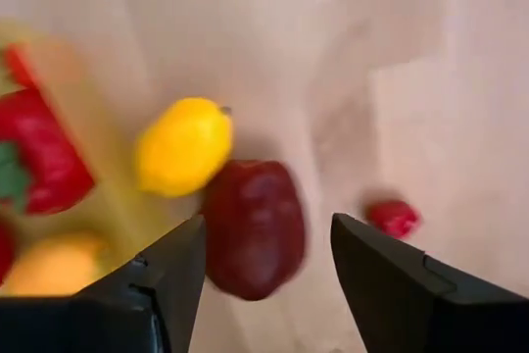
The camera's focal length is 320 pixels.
the yellow lemon @ <180, 145> length: 3 inches.
the yellow lemon @ <180, 145> depth estimate: 7 inches.
the yellow lemon @ <180, 145> measured width: 2 inches.
the dark red fruit @ <255, 230> distance from viewpoint: 7 inches.
